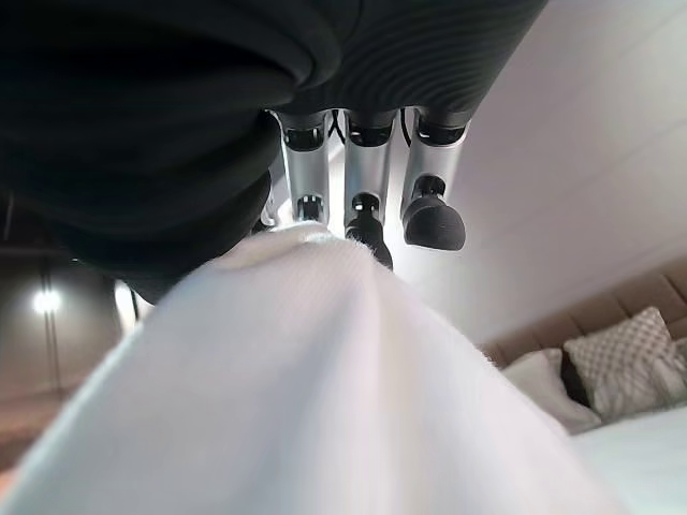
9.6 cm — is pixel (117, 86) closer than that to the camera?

yep

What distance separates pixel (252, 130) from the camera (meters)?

0.060 m

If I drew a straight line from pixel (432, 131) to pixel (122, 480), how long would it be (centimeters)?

13.2 cm

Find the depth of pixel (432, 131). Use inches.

4.8 in

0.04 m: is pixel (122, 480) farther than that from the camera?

yep

